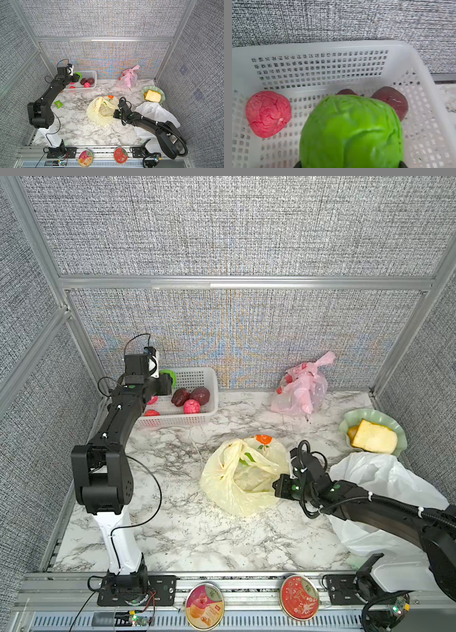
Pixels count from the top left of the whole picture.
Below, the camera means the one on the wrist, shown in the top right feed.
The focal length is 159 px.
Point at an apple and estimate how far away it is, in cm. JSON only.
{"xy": [350, 155], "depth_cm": 7.5}
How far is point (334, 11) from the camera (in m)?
0.264
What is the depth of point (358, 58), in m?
0.308
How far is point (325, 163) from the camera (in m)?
0.076
